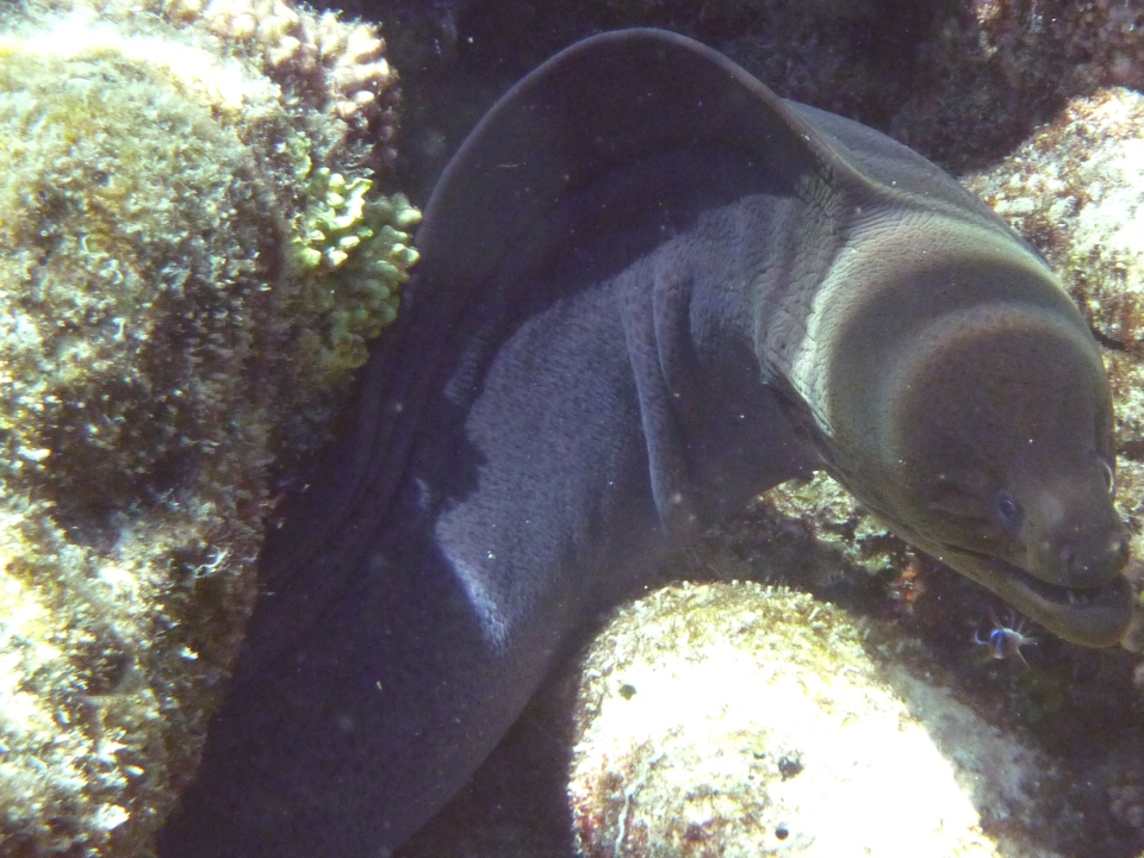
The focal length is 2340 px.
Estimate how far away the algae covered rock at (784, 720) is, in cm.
114.3
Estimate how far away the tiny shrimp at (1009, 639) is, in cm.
115.5
